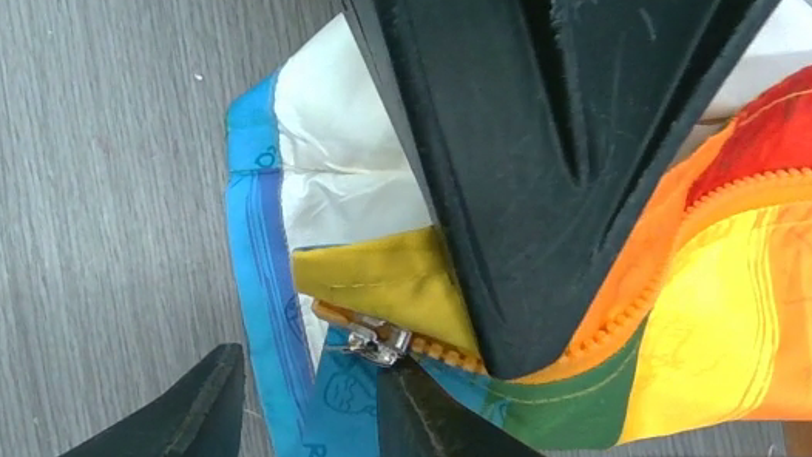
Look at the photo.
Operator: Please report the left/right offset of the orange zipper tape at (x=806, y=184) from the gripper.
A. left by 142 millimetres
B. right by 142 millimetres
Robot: B
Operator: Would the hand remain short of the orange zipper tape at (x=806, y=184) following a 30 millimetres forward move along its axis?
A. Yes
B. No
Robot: A
